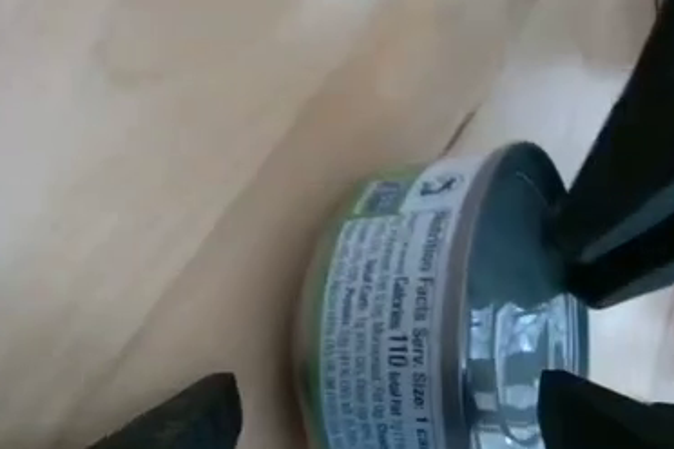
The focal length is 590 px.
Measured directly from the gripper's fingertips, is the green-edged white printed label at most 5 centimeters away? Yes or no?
yes
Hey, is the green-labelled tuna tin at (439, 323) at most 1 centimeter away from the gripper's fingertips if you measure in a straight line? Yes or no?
no
